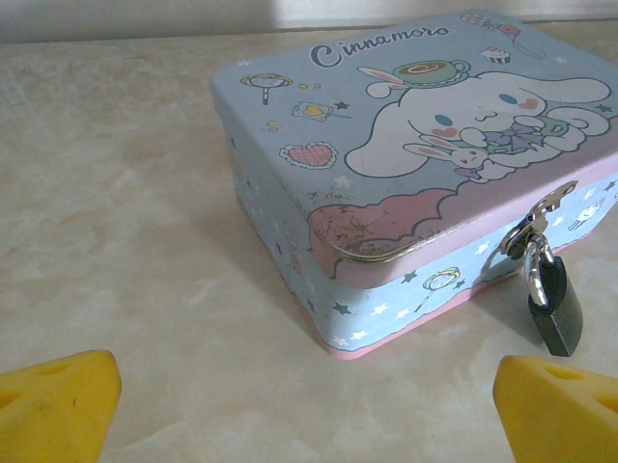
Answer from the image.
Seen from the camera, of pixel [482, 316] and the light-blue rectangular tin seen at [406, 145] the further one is pixel [482, 316].
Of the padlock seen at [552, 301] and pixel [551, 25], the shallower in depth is the padlock seen at [552, 301].
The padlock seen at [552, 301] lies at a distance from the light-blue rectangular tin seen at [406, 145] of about 8.6 centimeters.
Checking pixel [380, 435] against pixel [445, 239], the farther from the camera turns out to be pixel [380, 435].
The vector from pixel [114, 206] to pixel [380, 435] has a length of 18.7 centimeters.
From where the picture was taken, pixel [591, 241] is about 20.3 centimeters away.
